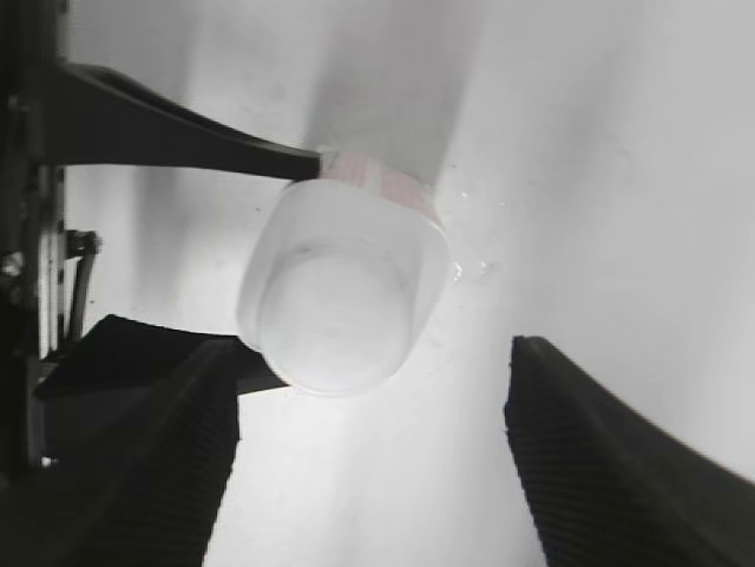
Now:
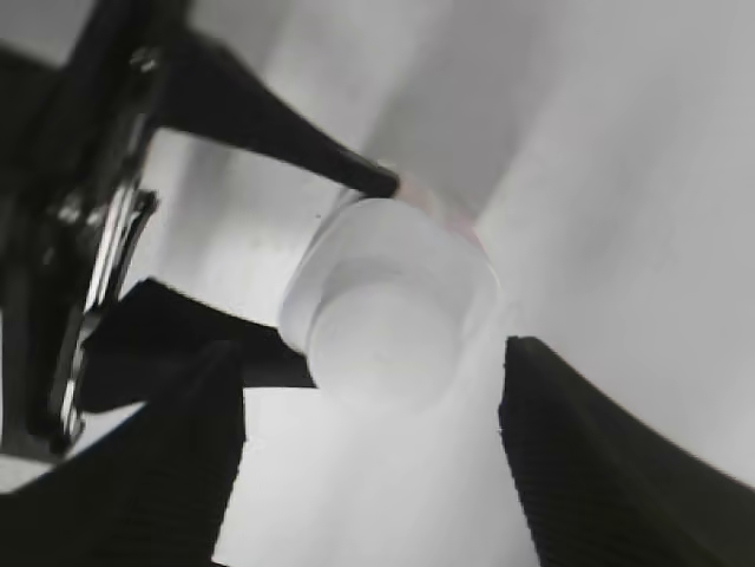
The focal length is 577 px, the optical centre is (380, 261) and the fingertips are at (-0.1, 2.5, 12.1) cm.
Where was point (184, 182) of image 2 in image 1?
[136, 212]
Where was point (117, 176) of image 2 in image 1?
[27, 224]
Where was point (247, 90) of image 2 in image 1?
[135, 108]
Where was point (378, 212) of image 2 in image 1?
[308, 194]
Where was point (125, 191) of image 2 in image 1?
[49, 236]
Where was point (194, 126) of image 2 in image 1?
[96, 159]
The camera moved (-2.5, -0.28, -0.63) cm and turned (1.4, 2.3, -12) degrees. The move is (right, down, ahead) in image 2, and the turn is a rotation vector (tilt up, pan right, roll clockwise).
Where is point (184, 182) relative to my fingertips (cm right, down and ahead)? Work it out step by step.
Same point in image 1: (136, 212)
Lens distortion: small
Corrected for the turn = (136, 212) rotated by (-1.4, -2.3, 12) degrees = (124, 173)
Parallax in x = 124 − 184 = -60 px
Pixels from centre = 124 − 380 = -256 px
Depth = (focal length × move right − pixels from centre × move ahead) / parallax = (577 × (-2.5) − (-256) × (-0.63)) / (-60) = (-1442.5 − 161.28) / (-60) = -1603.78 / (-60) = 26.7 cm
Right of the camera = (x − centre x) × depth / focal length = (184 − 380) × 26.7 / 577 = -9.1 cm
Down from the camera = (y − centre y) × depth / focal length = (182 − 261) × 26.7 / 577 = -3.7 cm
Offset = (right, down, depth) − fingertips = (-9.1, -3.7, 26.7) − (-0.1, 2.5, 12.1) = (-9.0, -6.2, 14.6) cm
Between the fingers? no
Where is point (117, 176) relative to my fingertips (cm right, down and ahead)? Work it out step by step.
Same point in image 1: (27, 224)
Lens distortion: small
Corrected for the turn = (27, 224) rotated by (-1.4, -2.3, 12) degrees = (10, 161)
Parallax in x = 10 − 117 = -107 px
Pixels from centre = 10 − 380 = -370 px
Depth = (focal length × move right − pixels from centre × move ahead) / parallax = (577 × (-2.5) − (-370) × (-0.63)) / (-107) = (-1442.5 − 233.1) / (-107) = -1675.6 / (-107) = 15.7 cm
Right of the camera = (x − centre x) × depth / focal length = (117 − 380) × 15.7 / 577 = -7.2 cm
Down from the camera = (y − centre y) × depth / focal length = (176 − 261) × 15.7 / 577 = -2.3 cm
Offset = (right, down, depth) − fingertips = (-7.2, -2.3, 15.7) − (-0.1, 2.5, 12.1) = (-7.1, -4.8, 3.6) cm
Between the fingers? no
